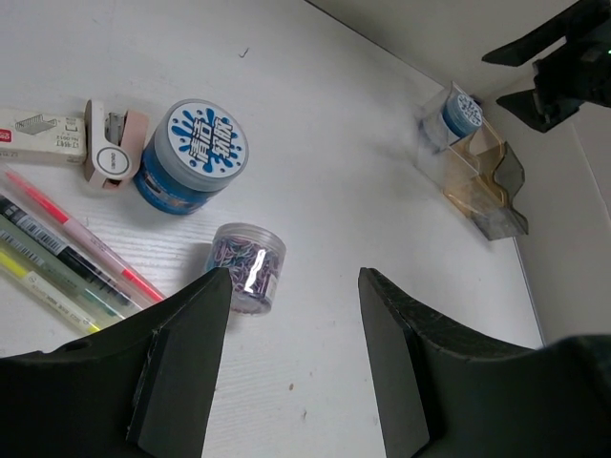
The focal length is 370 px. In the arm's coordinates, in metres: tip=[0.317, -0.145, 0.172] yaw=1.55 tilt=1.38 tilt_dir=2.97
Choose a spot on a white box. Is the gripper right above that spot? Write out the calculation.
White box: pixel (36, 137)
Spot straight below the gripper: (160, 333)
Error right in the picture ≈ -0.105 m
Error up in the picture ≈ 0.110 m
Picture right, in the arm's axes = (cos(yaw), sin(yaw)) = (cos(1.55), sin(1.55)) = (0.021, 1.000)
Picture up, in the arm's axes = (-sin(yaw), cos(yaw)) = (-1.000, 0.021)
Move = error right × picture right + error up × picture up = -0.105 × (0.021, 1.000) + 0.110 × (-1.000, 0.021) = (-0.112, -0.103) m
Goal = tip + move = (0.317, -0.145) + (-0.112, -0.103) = (0.205, -0.248) m
Length of the move = √((-0.112)² + (-0.103)²) = 0.152 m
Lined up (within 0.02 m)? 0.152 ≥ 0.02, so no
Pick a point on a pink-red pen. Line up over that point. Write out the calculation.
Pink-red pen: pixel (73, 228)
Spot straight below the gripper: (160, 333)
Error right in the picture ≈ -0.070 m
Error up in the picture ≈ 0.060 m
Picture right, in the arm's axes = (cos(yaw), sin(yaw)) = (cos(1.55), sin(1.55)) = (0.021, 1.000)
Picture up, in the arm's axes = (-sin(yaw), cos(yaw)) = (-1.000, 0.021)
Move = error right × picture right + error up × picture up = -0.070 × (0.021, 1.000) + 0.060 × (-1.000, 0.021) = (-0.061, -0.069) m
Goal = tip + move = (0.317, -0.145) + (-0.061, -0.069) = (0.256, -0.214) m
Length of the move = √((-0.061)² + (-0.069)²) = 0.092 m
Lined up before the move (within 0.02 m)? 0.092 ≥ 0.02, so no
